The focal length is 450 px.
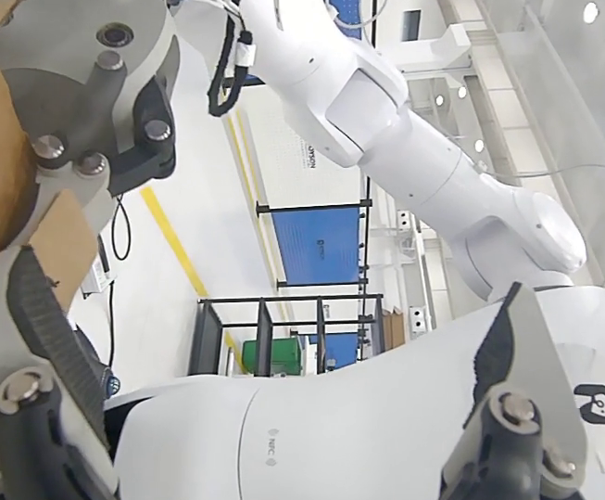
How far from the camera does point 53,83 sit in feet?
0.434

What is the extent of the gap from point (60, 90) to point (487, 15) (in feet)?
21.624

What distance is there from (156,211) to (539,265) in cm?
185.6

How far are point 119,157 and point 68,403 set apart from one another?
8.5cm

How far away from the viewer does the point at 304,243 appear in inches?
168.24

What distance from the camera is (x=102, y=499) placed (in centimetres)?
7.0

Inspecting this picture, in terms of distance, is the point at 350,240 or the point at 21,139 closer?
the point at 21,139

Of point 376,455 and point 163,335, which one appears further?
point 163,335

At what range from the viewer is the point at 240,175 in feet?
12.354

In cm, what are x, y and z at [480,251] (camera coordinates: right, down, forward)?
(21.2, 0.2, 53.9)

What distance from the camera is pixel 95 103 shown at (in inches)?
5.08

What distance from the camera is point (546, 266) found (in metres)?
0.506

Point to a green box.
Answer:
(281,354)

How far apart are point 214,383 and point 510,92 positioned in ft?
18.356

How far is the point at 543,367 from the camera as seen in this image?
9.5 centimetres

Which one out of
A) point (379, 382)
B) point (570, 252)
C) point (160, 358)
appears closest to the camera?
point (379, 382)

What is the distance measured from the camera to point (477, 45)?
5.468m

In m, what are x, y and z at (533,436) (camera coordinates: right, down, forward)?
(0.040, 0.033, 0.077)
